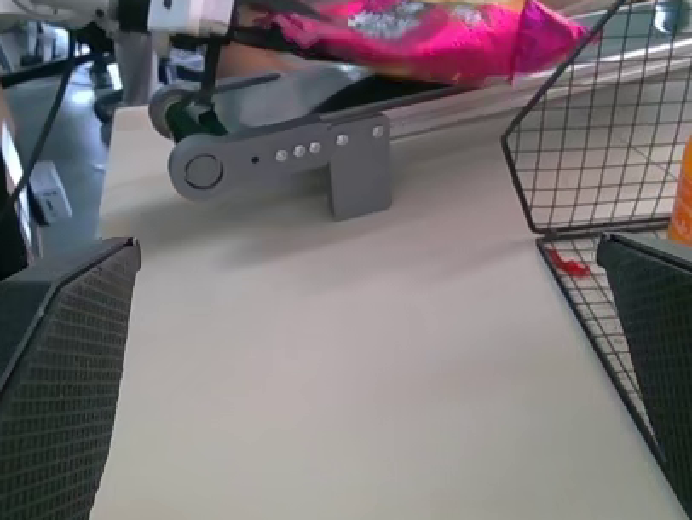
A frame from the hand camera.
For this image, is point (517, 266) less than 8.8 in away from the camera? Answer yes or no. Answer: no
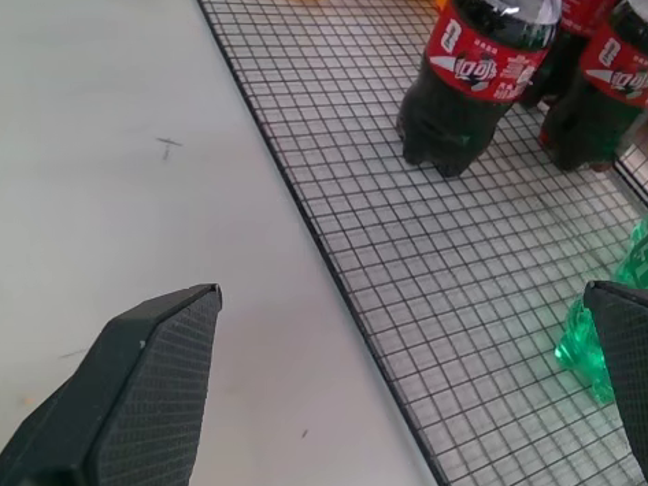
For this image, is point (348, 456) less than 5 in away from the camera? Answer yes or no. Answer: no
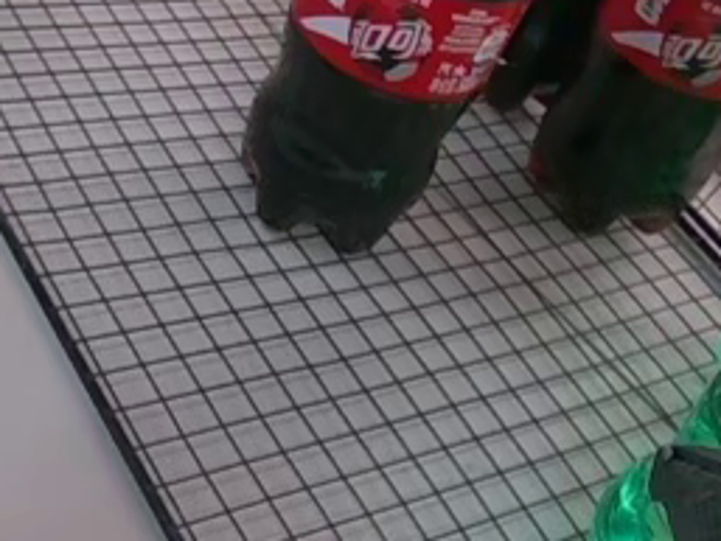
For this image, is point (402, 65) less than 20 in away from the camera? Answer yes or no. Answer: yes
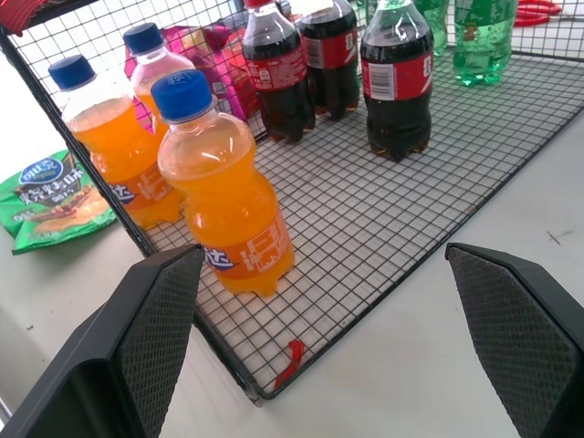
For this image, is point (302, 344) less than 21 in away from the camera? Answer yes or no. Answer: yes
